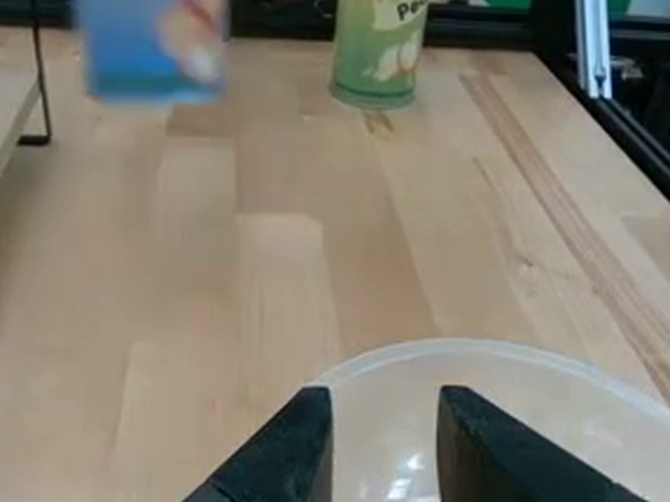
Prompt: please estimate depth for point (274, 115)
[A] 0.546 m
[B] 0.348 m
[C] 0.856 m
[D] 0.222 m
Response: A

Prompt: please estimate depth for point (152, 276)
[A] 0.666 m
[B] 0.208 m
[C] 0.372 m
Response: C

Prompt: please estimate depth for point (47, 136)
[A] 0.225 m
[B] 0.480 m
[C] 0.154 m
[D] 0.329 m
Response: B

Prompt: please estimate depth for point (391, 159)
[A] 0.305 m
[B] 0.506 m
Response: B

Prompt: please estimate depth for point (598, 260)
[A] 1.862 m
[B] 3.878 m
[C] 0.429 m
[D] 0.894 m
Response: C

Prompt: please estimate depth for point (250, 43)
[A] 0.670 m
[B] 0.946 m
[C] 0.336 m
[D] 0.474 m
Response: A

